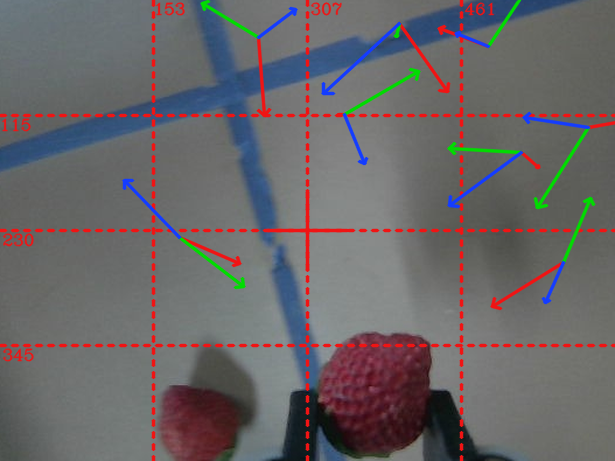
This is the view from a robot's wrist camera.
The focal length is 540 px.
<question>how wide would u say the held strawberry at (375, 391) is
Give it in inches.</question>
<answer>1.1 inches</answer>
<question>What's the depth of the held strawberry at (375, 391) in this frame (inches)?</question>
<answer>5.3 inches</answer>
